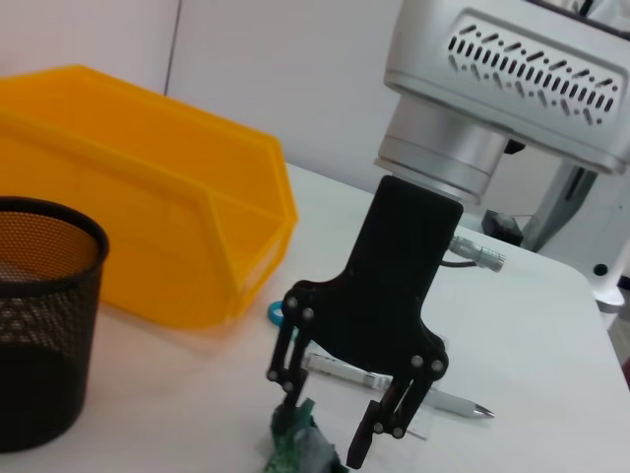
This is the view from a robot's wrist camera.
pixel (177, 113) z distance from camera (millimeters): 473
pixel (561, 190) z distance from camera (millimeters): 1949
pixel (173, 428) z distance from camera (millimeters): 344
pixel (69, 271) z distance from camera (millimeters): 333
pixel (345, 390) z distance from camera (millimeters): 414
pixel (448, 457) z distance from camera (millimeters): 386
